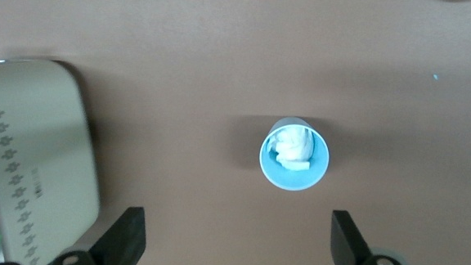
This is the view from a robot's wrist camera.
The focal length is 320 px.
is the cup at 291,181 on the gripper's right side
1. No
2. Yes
2.
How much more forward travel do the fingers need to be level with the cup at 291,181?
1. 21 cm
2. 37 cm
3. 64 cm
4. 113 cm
1.
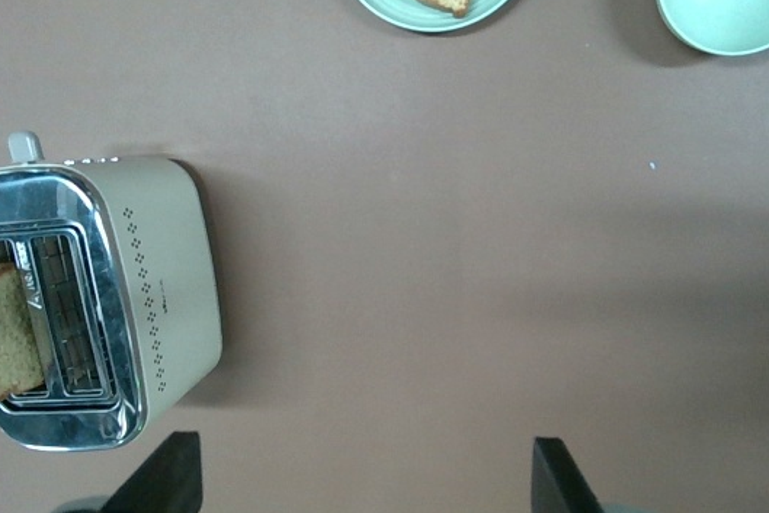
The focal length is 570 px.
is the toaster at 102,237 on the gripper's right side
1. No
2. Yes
1.
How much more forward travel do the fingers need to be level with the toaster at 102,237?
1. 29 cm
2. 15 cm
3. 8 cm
1.
